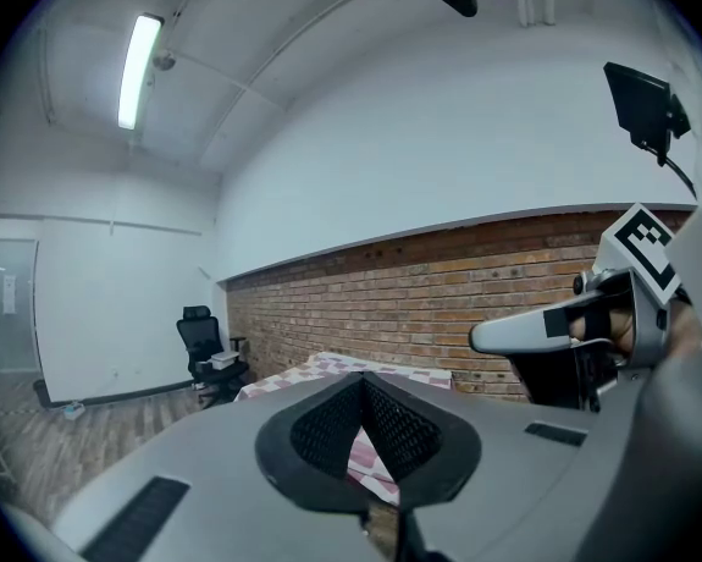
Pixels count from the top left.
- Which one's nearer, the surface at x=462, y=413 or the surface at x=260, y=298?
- the surface at x=462, y=413
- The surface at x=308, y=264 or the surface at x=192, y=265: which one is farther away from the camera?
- the surface at x=192, y=265
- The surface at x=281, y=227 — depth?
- around 1.33 meters
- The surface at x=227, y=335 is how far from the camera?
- around 2.36 meters
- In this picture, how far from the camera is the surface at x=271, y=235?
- around 1.42 meters
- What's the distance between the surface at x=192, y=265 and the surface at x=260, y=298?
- around 1.40 meters
